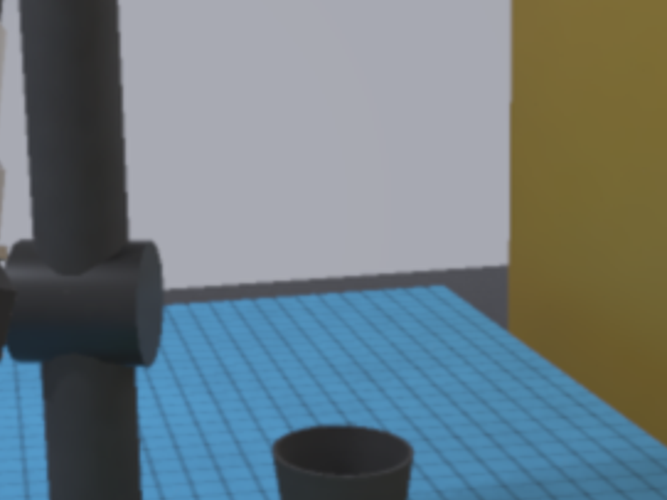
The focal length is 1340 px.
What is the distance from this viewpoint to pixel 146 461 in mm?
1048

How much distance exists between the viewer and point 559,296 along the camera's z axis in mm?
1465

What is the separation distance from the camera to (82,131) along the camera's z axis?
0.76m

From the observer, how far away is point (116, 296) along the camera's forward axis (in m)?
0.78

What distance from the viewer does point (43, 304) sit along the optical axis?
0.78 meters
